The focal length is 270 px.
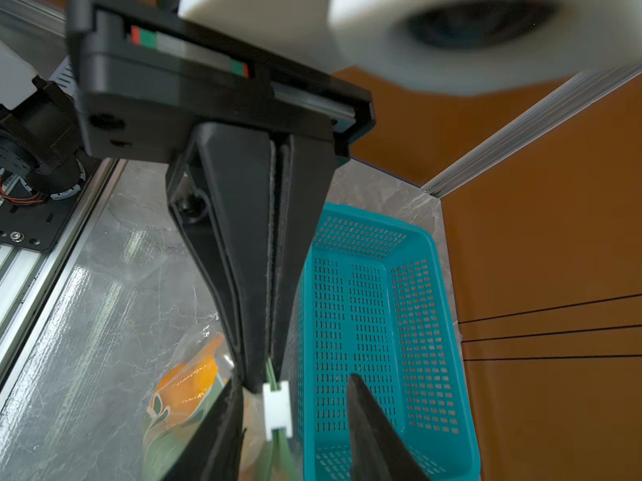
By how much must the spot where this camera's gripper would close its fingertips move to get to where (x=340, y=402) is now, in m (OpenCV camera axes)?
(0.037, 0.187, 0.337)

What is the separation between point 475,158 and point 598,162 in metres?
0.220

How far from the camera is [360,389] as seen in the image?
3.39 inches

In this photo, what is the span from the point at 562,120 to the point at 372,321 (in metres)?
0.514

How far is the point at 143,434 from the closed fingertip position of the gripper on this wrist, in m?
0.337

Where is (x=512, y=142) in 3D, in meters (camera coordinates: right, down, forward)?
(0.412, -0.199, 0.625)

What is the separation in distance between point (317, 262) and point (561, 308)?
0.414m

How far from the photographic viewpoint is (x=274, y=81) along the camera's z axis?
0.089 metres

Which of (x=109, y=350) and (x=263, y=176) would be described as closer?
(x=263, y=176)

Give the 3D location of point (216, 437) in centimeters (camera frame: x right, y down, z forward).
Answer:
(-2.6, 4.6, 6.6)

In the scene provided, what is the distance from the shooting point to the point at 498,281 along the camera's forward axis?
0.596 m

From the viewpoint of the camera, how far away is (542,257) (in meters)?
0.538

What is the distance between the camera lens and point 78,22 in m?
0.054

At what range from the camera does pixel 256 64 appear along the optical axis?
8.0 centimetres

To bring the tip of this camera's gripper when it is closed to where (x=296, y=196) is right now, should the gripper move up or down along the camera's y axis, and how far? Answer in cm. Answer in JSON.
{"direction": "up", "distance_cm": 6.2}

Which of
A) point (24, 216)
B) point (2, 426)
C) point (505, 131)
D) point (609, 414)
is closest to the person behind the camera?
point (2, 426)

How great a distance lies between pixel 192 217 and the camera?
10.5 cm

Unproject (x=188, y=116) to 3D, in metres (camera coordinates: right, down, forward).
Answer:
(-0.035, -0.031, 0.067)

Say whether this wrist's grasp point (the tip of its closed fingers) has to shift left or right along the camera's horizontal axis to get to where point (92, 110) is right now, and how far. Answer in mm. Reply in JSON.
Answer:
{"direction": "left", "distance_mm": 48}

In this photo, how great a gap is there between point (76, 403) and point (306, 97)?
402 mm

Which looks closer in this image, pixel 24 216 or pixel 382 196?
pixel 24 216

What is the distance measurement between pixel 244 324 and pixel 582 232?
614 mm

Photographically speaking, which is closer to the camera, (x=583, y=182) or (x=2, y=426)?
(x=2, y=426)

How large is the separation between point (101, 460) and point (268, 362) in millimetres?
356

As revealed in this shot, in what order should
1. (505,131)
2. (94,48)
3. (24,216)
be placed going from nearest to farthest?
(94,48) < (24,216) < (505,131)

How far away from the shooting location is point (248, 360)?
8.5 cm

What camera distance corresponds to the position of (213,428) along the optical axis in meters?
0.068
